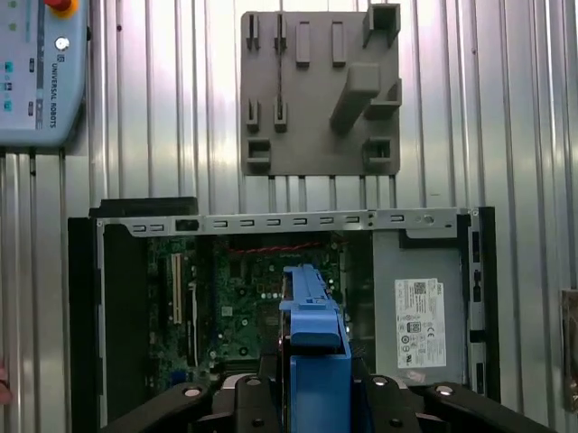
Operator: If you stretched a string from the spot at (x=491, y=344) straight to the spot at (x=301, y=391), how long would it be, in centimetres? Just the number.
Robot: 24.8
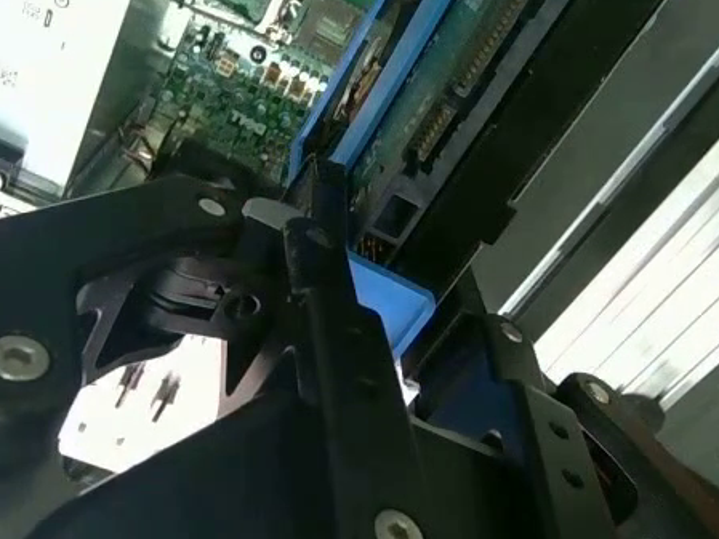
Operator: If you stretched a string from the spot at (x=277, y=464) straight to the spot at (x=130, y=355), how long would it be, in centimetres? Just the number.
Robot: 4.1
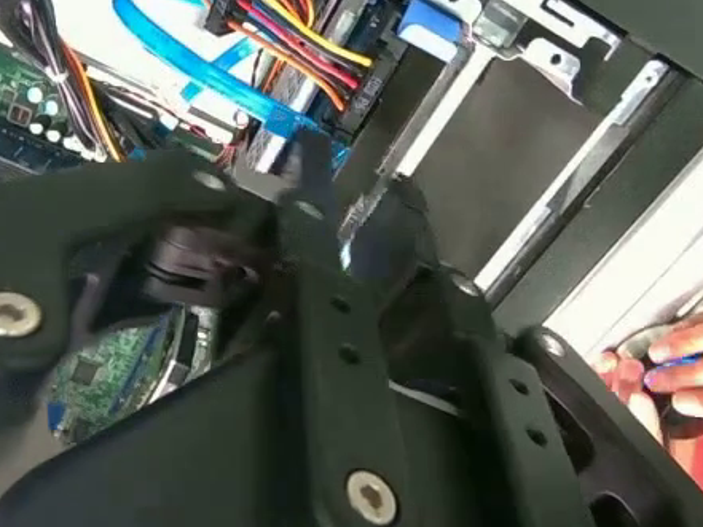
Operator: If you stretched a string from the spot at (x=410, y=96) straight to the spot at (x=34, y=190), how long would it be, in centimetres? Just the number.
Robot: 12.9
